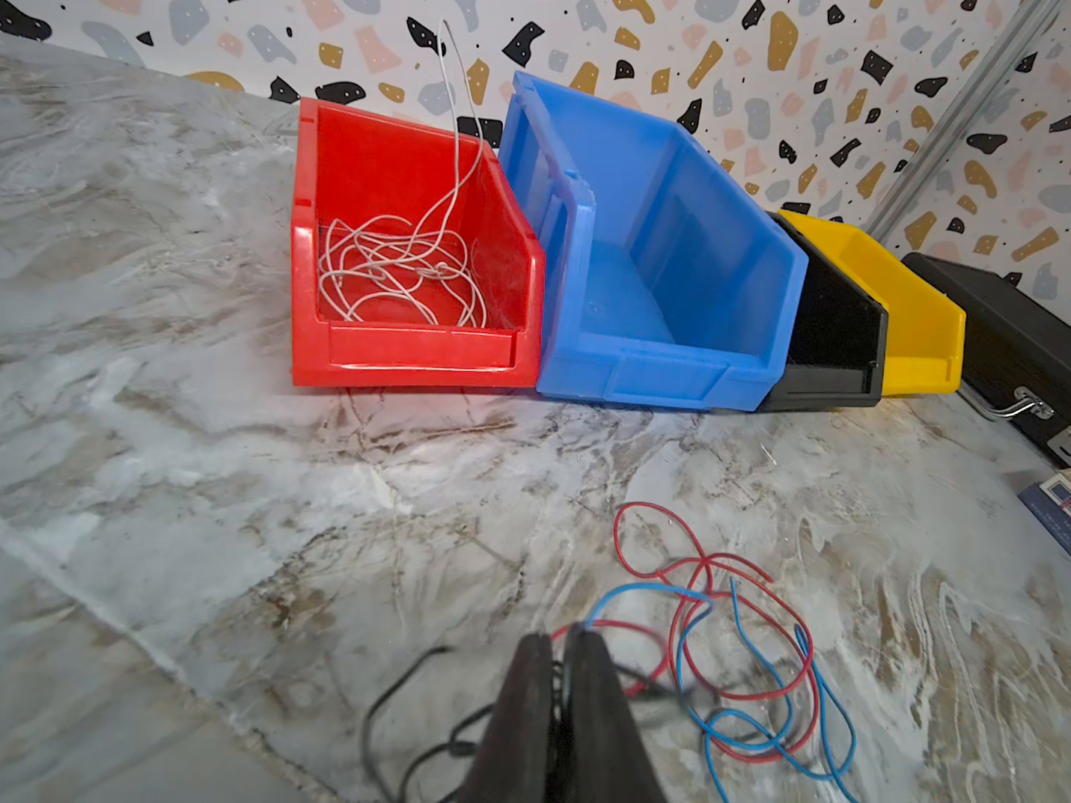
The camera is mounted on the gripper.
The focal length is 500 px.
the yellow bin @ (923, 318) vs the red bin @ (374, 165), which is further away Looks like the yellow bin.
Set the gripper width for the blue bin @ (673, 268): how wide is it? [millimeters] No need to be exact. It measures about 159 millimeters.
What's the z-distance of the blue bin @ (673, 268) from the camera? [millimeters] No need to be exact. That's 408 millimeters.
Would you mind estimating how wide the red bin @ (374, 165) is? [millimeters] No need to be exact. Somewhere near 116 millimeters.
